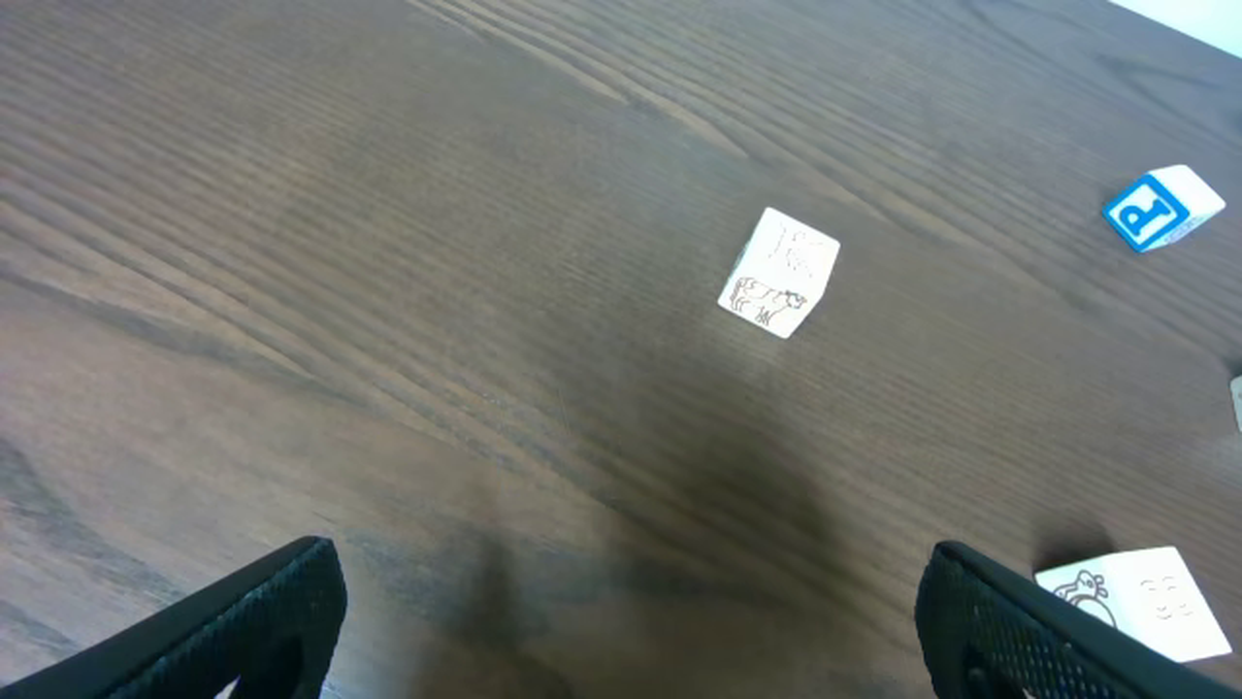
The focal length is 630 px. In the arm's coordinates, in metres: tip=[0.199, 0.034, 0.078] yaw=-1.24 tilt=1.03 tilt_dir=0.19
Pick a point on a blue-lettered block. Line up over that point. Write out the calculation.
Blue-lettered block: pixel (1171, 200)
Going straight down, the gripper lands at: (547, 645)
Error right in the image ≈ 0.281 m
Error up in the image ≈ 0.200 m
Image right, in the arm's axes = (cos(yaw), sin(yaw)) = (cos(-1.24), sin(-1.24)) = (0.325, -0.946)
Image up, in the arm's axes = (-sin(yaw), cos(yaw)) = (0.946, 0.325)
Move = error right · image right + error up · image up = 0.281 · (0.325, -0.946) + 0.200 · (0.946, 0.325) = (0.281, -0.201) m
New position = tip + move = (0.199, 0.034) + (0.281, -0.201) = (0.480, -0.167) m
Distance to move = √(0.281² + (-0.201)²) = 0.345 m
Lined up before moving (within 0.02 m)? 0.345 ≥ 0.02, so no
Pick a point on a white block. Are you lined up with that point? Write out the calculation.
White block: pixel (779, 280)
Going straight down, the gripper lands at: (547, 645)
Error right in the image ≈ 0.068 m
Error up in the image ≈ 0.114 m
Image right, in the arm's axes = (cos(yaw), sin(yaw)) = (cos(-1.24), sin(-1.24)) = (0.325, -0.946)
Image up, in the arm's axes = (-sin(yaw), cos(yaw)) = (0.946, 0.325)
Move = error right · image right + error up · image up = 0.068 · (0.325, -0.946) + 0.114 · (0.946, 0.325) = (0.130, -0.027) m
New position = tip + move = (0.199, 0.034) + (0.130, -0.027) = (0.329, 0.007) m
Distance to move = √(0.130² + (-0.027)²) = 0.133 m
Lined up (within 0.02 m)? 0.133 ≥ 0.02, so no
